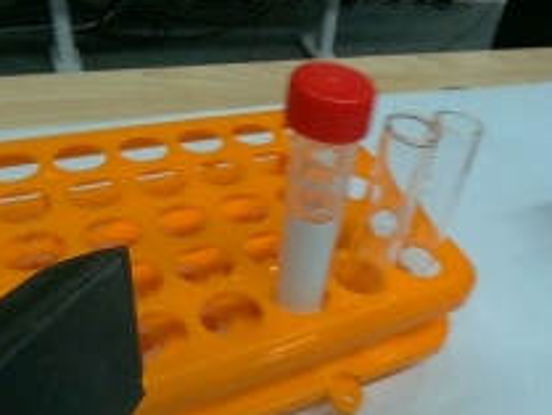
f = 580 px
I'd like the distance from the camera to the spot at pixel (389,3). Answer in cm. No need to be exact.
243 centimetres
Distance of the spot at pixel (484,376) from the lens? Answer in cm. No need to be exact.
21 centimetres
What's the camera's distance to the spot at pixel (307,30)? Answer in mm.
2090 millimetres
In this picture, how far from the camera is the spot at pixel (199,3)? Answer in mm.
2131 millimetres
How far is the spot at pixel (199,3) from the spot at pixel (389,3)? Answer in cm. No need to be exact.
81 centimetres
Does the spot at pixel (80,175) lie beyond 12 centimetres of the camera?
Yep
